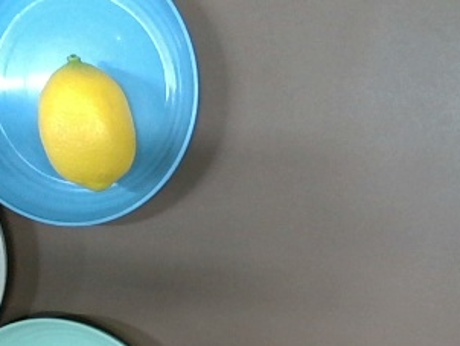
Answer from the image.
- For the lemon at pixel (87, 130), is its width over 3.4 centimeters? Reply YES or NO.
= YES
